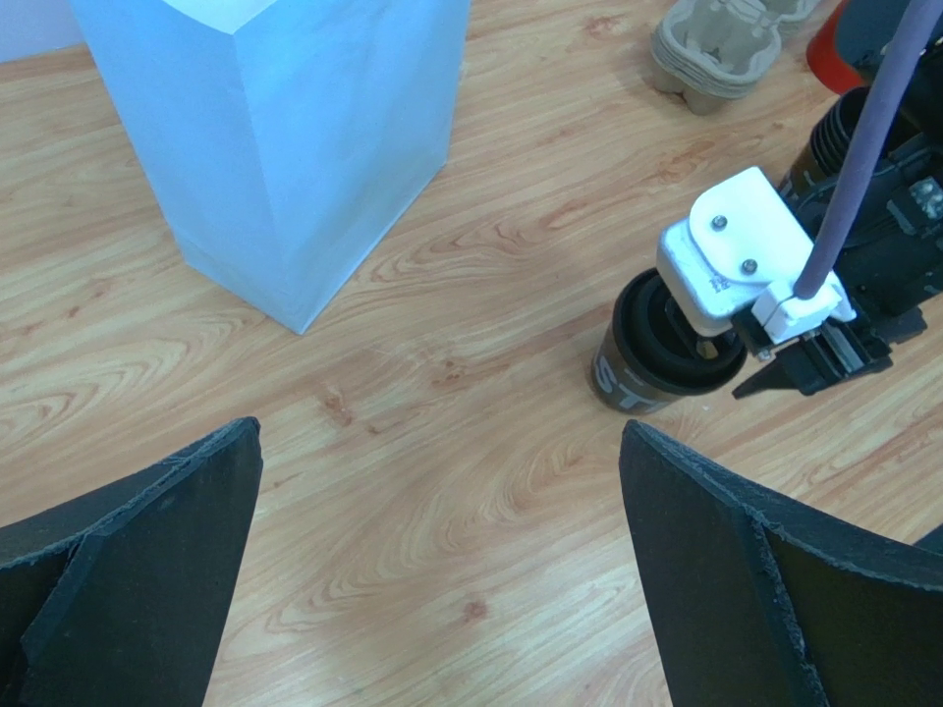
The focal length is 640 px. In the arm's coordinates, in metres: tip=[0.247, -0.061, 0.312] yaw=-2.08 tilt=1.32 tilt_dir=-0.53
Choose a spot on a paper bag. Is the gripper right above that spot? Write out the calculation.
Paper bag: at (283, 96)
Where the gripper would land: (400, 584)
Error right in the image ~ -0.068 m
Error up in the image ~ 0.186 m
Image right, in the arm's axes = (cos(yaw), sin(yaw)) = (cos(-2.08), sin(-2.08)) = (-0.487, -0.873)
Image up, in the arm's axes = (-sin(yaw), cos(yaw)) = (0.873, -0.487)
Move = error right * image right + error up * image up = -0.068 * (-0.487, -0.873) + 0.186 * (0.873, -0.487) = (0.195, -0.031) m
Target = tip + move = (0.247, -0.061) + (0.195, -0.031) = (0.442, -0.092) m
Length of the move = sqrt(0.195**2 + (-0.031)**2) = 0.197 m
Lined up (within 0.02 m)? 0.197 >= 0.02, so no
